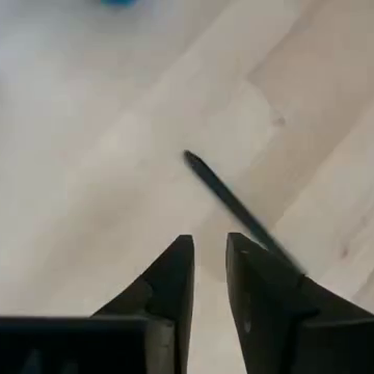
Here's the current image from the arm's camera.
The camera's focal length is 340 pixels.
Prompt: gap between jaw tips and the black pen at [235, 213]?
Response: roughly 6.2 inches

